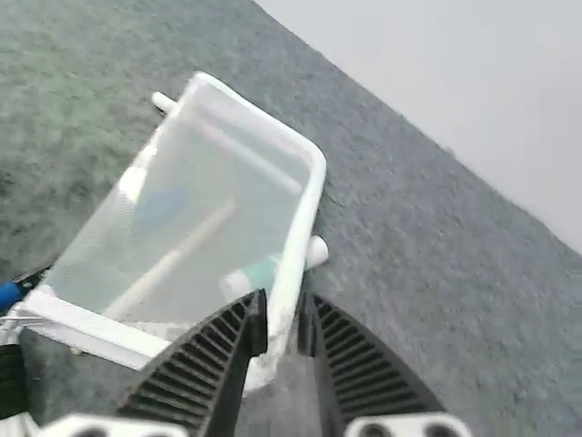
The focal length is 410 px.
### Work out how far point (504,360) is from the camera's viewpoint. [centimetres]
About 34.0 centimetres.

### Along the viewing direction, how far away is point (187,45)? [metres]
About 0.407 metres.

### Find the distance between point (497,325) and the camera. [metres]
About 0.358 metres.

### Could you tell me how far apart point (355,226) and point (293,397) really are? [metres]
About 0.153 metres.

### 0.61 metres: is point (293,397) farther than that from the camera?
No.

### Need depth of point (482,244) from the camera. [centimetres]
About 40.3 centimetres.

